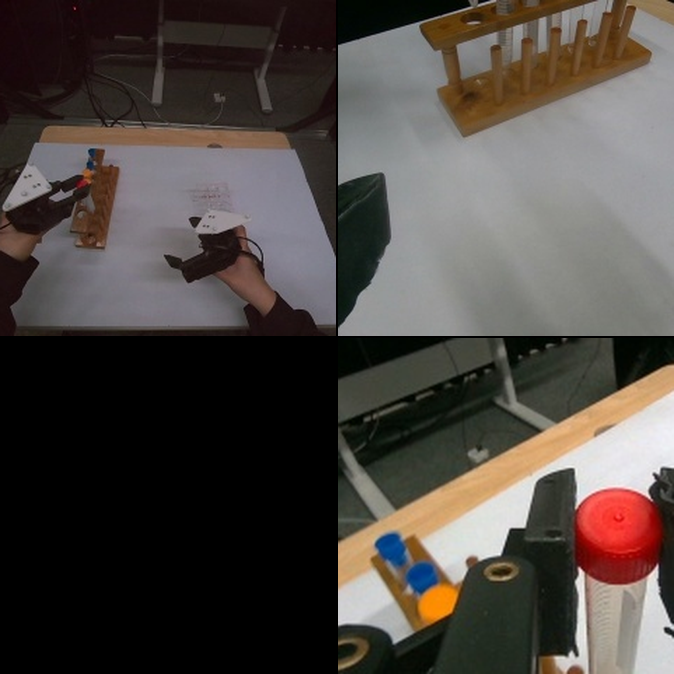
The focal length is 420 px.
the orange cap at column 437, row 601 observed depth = 8.8 in
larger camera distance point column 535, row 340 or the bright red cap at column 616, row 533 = point column 535, row 340
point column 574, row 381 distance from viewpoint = 82.5 in
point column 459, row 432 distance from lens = 75.8 in
